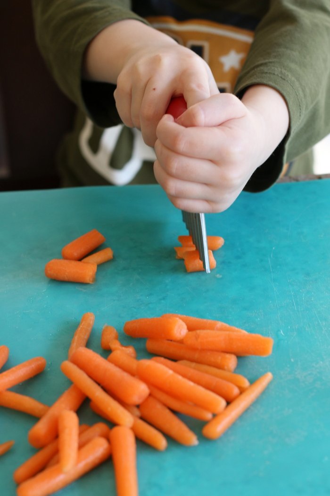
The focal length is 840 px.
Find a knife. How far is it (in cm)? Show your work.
Position in the image: (190, 217)
Endpoints: (173, 98), (208, 273)
Apparent size = √((208 − 173)² + (273 − 98)²) = 178 px
Physical size ≈ 12.4 cm
Depth = focal length × physical size ÷ apparent size = 840 × 12.4 ÷ 178 = 58.5 cm
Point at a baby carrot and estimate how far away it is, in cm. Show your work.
Position in the image: (191, 354)
Endpoints: (146, 344), (236, 364)
Apparent size = √((236 − 146)² + (364 − 344)²) = 92 px
Physical size ≈ 5.6 cm
Depth = focal length × physical size ÷ apparent size = 840 × 5.6 ÷ 92 = 51.1 cm
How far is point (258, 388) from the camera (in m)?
0.487
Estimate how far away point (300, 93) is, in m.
0.642
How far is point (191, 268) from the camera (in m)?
0.593
